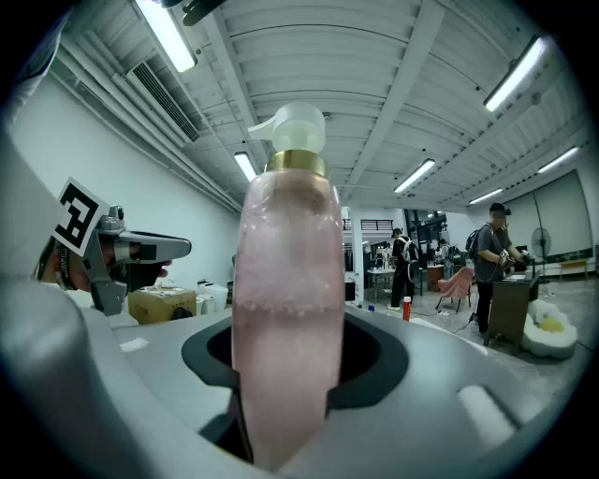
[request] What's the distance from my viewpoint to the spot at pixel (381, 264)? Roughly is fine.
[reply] 141 in.
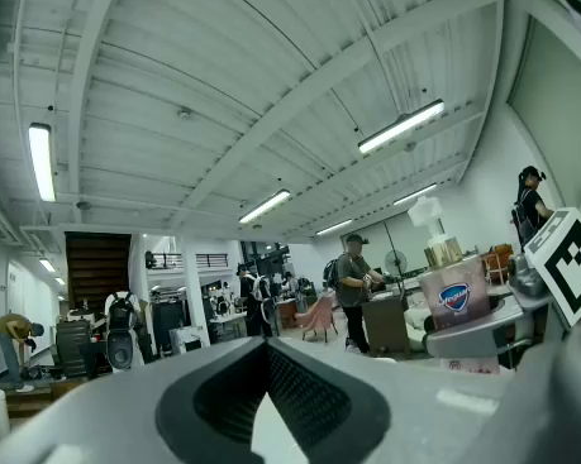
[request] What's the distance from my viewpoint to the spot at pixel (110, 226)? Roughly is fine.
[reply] 91 in.
